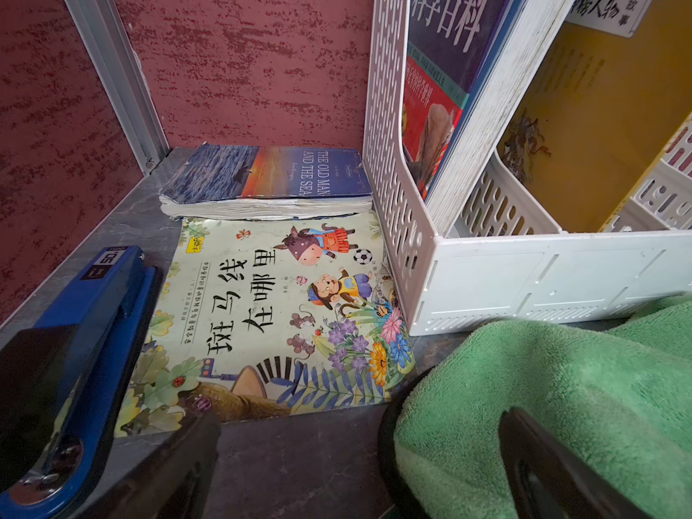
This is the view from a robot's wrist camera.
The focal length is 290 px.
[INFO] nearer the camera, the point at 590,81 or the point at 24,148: point at 590,81
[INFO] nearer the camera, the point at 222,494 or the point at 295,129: point at 222,494
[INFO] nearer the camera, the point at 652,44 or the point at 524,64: point at 652,44
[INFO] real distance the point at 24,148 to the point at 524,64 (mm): 427
